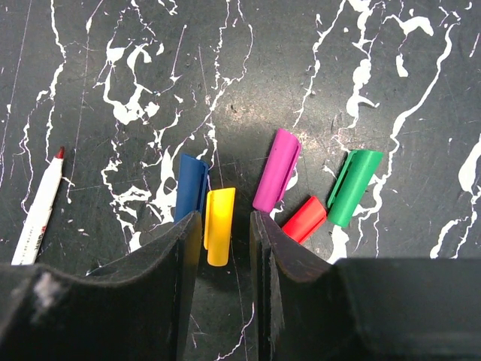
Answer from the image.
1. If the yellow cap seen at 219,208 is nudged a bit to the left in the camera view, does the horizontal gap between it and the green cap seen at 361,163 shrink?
No.
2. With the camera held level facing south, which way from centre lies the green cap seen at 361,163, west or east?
West.
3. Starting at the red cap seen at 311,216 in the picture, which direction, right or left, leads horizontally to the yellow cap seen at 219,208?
Left.
